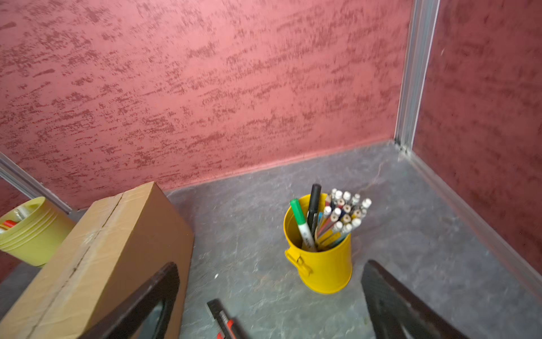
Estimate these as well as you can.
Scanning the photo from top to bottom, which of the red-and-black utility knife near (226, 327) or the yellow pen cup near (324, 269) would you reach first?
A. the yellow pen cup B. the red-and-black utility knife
A
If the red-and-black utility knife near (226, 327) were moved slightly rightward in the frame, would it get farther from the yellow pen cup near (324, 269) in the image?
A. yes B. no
B
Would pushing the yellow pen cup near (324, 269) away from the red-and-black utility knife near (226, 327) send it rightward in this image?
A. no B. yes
B
